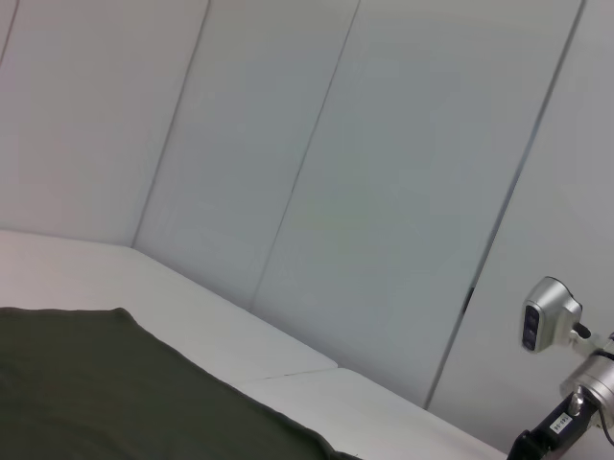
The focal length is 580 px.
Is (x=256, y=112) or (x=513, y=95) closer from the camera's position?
(x=513, y=95)

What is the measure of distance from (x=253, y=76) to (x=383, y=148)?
0.321 m

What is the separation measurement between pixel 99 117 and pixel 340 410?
705 millimetres

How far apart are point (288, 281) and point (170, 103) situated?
1.501 feet

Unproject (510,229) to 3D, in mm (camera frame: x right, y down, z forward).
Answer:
(315, -6, 884)

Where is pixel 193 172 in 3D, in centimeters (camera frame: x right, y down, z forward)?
(-22.1, -12.7, 120.3)

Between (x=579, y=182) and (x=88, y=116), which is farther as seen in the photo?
(x=88, y=116)

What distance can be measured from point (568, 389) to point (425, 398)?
0.291 meters

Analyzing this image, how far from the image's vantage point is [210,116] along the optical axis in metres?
1.193

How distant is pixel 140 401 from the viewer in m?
0.582

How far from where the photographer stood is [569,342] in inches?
27.28

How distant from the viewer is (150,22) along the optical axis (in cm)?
112.1

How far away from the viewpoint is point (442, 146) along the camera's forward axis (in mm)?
951

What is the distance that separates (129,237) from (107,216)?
0.078 m

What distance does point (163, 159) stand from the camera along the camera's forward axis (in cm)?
124.1

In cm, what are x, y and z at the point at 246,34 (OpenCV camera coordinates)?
(-10.9, -39.6, 116.9)

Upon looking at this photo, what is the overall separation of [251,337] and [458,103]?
0.501m

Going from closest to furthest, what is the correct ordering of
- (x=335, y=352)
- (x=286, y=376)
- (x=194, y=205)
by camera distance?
(x=286, y=376) < (x=335, y=352) < (x=194, y=205)

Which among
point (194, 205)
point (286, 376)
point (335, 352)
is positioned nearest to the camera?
point (286, 376)

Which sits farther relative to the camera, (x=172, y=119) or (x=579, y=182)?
(x=172, y=119)

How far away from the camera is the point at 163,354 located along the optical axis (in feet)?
2.366

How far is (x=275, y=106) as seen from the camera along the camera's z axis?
1.121m

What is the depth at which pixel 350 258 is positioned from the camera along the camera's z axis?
1013 millimetres
